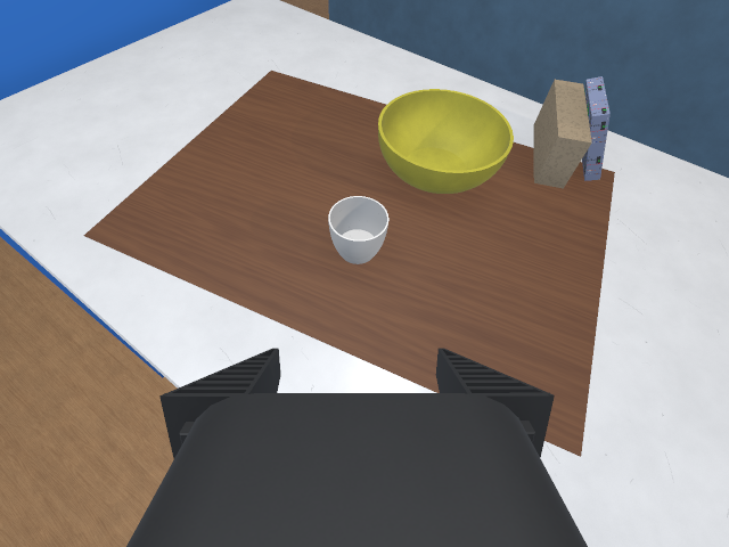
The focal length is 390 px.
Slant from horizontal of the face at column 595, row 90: 23 deg
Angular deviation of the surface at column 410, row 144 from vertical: 50 deg
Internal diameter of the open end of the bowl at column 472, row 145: 15.6 cm
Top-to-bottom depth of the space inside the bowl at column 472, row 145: 6.4 cm
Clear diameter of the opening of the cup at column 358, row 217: 5.9 cm
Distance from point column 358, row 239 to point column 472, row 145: 22.5 cm
